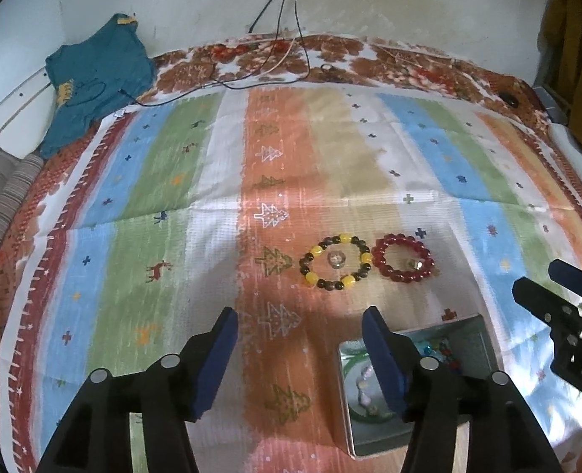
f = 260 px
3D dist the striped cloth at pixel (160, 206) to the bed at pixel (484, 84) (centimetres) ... 112.9
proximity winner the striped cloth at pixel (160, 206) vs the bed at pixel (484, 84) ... striped cloth
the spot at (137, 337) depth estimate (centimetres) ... 22.2
